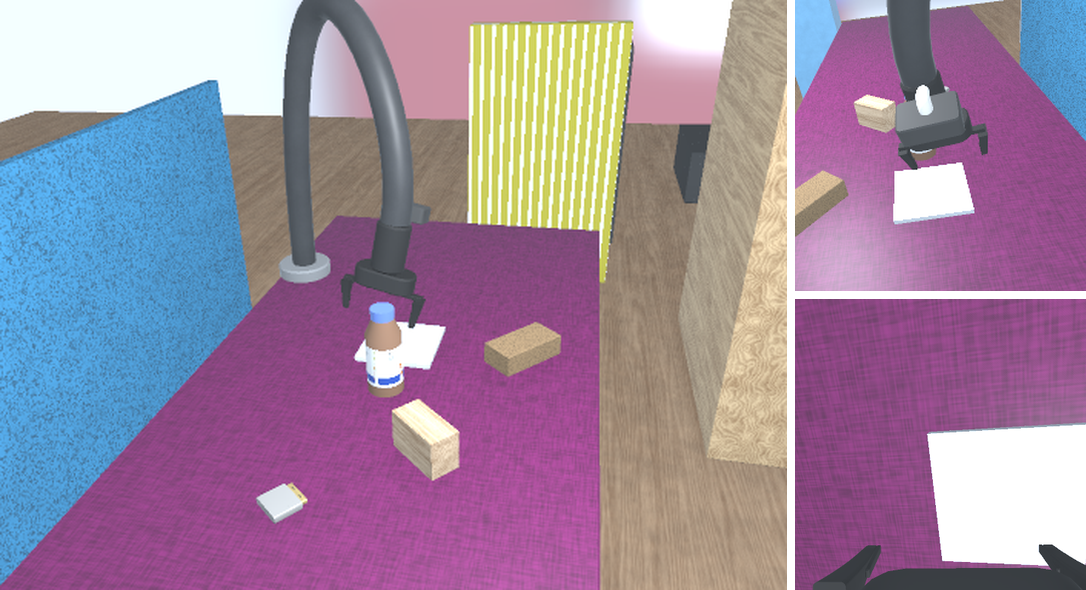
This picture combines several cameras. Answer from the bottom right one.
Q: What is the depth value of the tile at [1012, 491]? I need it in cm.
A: Around 15.9 cm.
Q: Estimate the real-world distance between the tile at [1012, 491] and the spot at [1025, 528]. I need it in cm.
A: Around 3.1 cm.
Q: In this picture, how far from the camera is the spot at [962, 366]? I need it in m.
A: Around 0.149 m.
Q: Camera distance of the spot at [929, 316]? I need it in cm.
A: Around 14.4 cm.
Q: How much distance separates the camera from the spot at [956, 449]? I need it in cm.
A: Around 15.8 cm.
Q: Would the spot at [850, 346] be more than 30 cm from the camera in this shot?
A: Nope.
